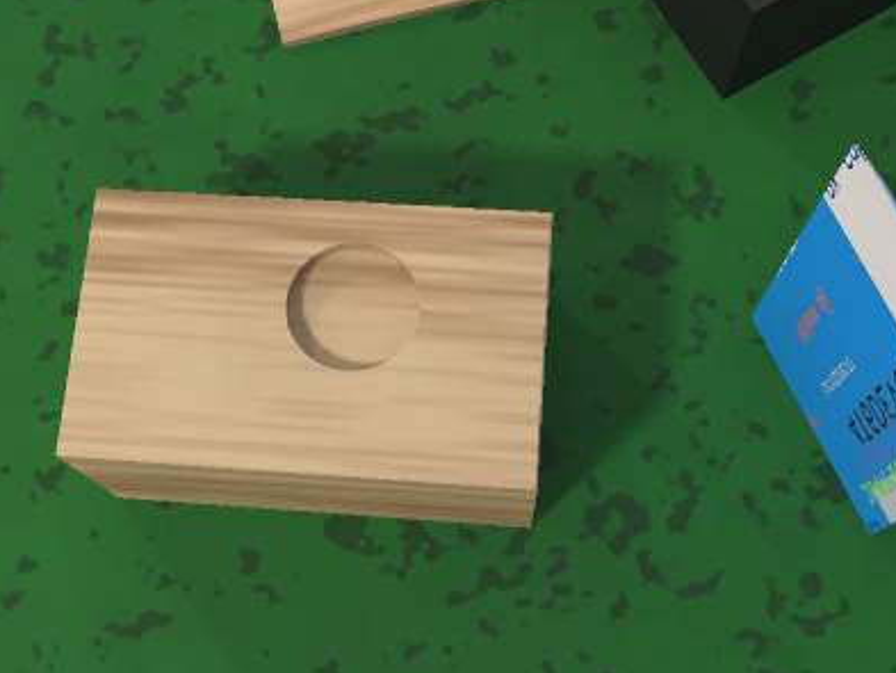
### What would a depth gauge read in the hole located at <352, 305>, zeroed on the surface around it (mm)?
5 millimetres

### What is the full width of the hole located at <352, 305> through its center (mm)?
32 millimetres

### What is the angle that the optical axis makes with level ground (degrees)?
73 degrees

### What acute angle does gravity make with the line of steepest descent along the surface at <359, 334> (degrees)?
90 degrees

